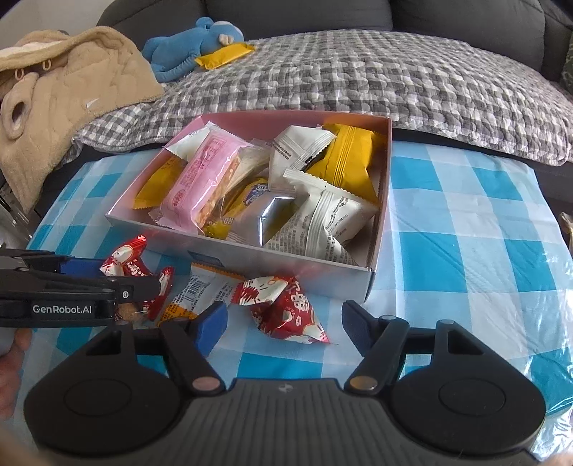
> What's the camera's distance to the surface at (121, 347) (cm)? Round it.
About 7 cm from the camera.
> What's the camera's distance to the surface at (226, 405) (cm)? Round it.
About 5 cm from the camera.
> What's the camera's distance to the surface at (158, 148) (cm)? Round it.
About 40 cm from the camera.
